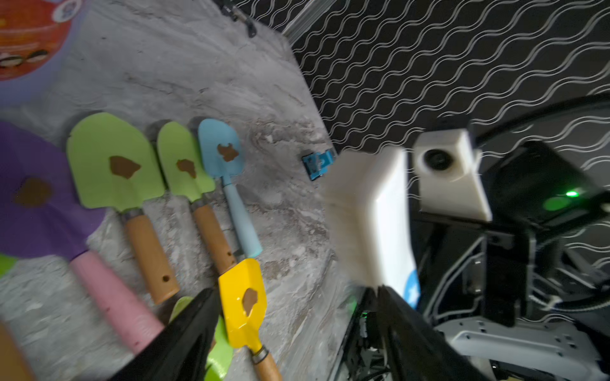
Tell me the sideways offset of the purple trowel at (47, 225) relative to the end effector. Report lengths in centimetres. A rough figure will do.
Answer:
20 centimetres left
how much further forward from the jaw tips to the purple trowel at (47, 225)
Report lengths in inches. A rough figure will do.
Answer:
3 inches
